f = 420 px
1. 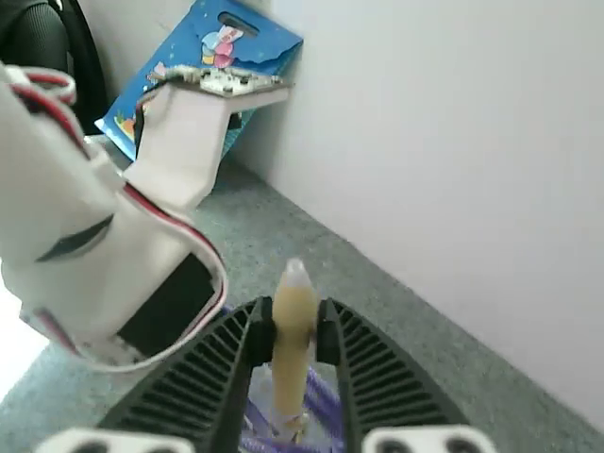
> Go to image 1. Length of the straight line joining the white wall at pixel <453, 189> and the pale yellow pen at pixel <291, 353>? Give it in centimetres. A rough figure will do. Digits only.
40
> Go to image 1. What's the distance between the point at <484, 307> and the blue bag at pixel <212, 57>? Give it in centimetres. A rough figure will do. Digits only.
48
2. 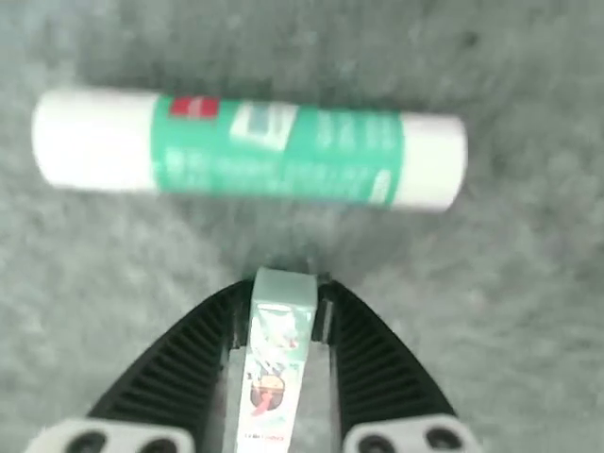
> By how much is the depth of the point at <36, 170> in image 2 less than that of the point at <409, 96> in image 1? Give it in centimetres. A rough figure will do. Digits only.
37
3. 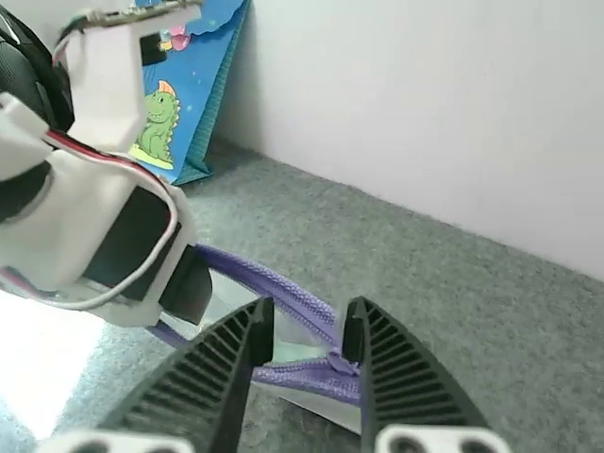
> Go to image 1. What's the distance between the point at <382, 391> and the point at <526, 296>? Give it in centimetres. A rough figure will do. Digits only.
43
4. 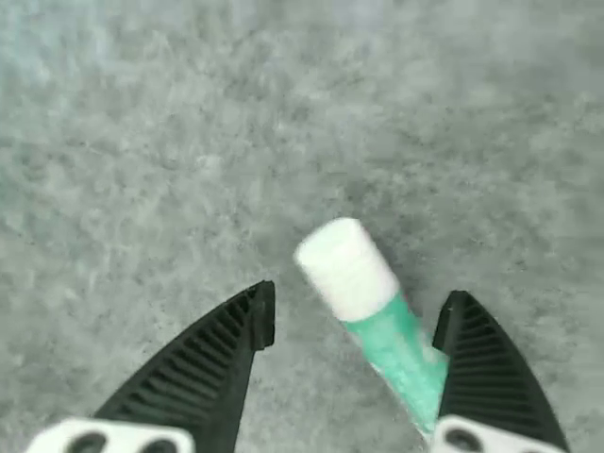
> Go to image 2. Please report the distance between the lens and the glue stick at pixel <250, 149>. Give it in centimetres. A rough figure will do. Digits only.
9
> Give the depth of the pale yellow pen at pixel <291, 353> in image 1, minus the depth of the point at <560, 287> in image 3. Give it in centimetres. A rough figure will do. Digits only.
-28
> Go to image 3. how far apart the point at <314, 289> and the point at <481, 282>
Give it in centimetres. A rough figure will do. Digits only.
16
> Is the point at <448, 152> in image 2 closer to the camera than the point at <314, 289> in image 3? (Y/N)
Y
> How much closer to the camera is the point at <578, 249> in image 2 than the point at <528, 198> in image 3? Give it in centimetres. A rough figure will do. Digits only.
34
